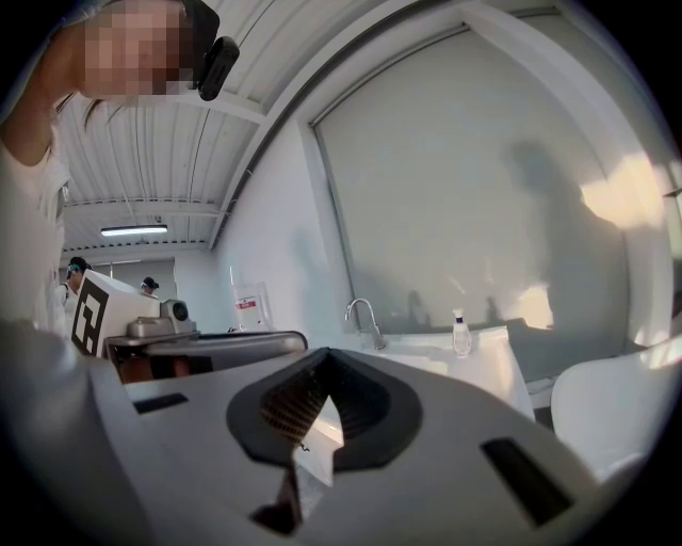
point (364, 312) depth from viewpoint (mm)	926
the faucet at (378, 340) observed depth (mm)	629
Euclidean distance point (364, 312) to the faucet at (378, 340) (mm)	301
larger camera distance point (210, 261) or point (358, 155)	point (210, 261)
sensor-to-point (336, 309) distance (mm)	886
